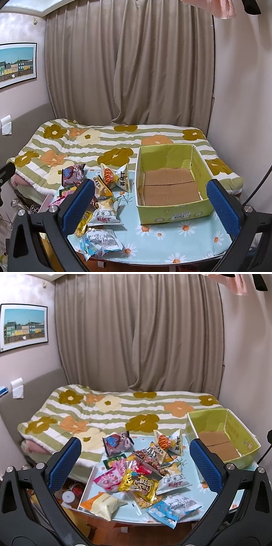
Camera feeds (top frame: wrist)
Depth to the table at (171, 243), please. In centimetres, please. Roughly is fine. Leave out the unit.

29

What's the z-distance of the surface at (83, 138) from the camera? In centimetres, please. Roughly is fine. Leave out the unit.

133

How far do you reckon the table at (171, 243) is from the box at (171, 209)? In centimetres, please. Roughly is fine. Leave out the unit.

13

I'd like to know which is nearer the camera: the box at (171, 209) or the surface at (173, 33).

box at (171, 209)

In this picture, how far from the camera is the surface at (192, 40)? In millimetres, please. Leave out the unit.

1117

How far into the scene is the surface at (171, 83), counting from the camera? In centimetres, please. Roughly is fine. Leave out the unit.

140

